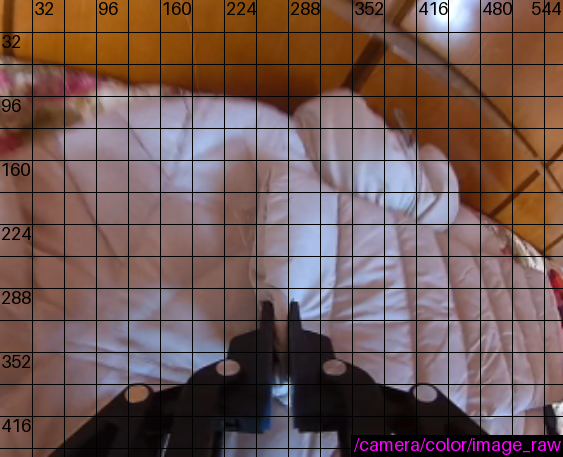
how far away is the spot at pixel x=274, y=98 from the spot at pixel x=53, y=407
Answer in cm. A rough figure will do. 29 cm
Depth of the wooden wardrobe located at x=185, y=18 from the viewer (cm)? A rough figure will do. 20 cm
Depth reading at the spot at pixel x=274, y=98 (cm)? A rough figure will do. 27 cm
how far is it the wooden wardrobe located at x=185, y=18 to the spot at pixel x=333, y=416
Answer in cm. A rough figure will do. 28 cm
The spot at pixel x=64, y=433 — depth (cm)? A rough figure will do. 6 cm
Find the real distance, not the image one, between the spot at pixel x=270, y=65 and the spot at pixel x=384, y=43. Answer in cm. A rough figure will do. 11 cm
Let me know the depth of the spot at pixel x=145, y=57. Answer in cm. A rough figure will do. 22 cm
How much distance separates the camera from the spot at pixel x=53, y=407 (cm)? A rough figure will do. 7 cm
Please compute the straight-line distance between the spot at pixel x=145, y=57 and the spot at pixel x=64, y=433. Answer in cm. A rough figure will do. 29 cm
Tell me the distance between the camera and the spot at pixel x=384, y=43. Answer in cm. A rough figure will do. 22 cm
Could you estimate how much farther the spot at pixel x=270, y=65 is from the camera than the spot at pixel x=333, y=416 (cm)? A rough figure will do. 18 cm
